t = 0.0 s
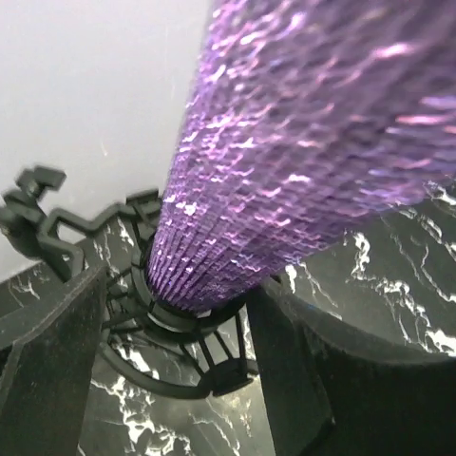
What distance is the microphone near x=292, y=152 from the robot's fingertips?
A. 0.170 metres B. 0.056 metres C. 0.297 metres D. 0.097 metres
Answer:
D. 0.097 metres
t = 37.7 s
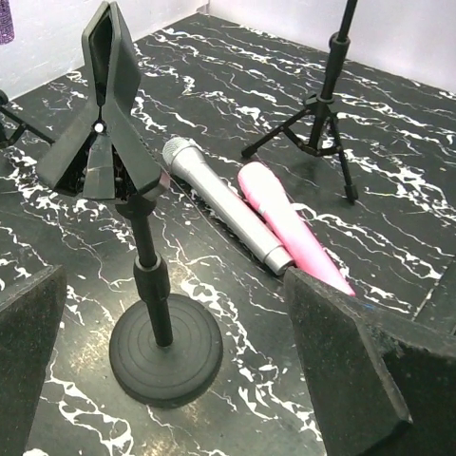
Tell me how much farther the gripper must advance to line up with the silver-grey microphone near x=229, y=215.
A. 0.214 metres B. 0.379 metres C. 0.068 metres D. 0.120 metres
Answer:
A. 0.214 metres
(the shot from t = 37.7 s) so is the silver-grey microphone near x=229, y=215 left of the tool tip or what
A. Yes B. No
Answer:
B. No
